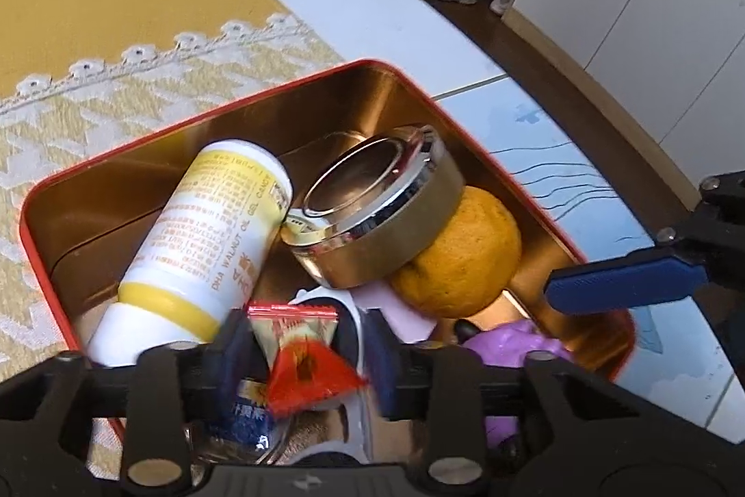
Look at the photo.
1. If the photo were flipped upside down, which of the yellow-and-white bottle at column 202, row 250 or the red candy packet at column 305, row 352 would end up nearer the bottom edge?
The yellow-and-white bottle.
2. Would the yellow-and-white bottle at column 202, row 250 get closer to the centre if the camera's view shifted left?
Yes.
